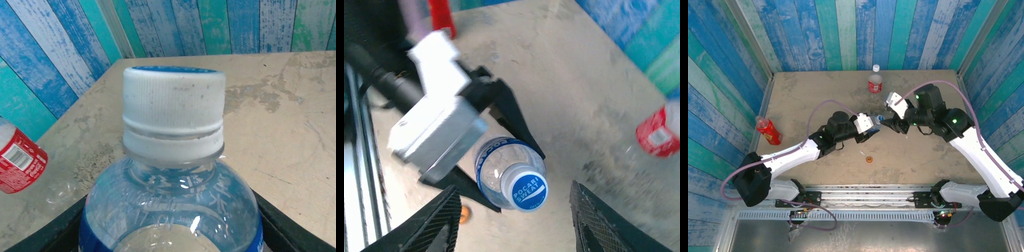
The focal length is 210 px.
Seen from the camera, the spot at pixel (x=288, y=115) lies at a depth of fifteen inches.
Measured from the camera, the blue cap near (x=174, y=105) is two inches away.
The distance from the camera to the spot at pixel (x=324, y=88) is sixteen inches.
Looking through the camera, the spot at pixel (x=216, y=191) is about three inches away.
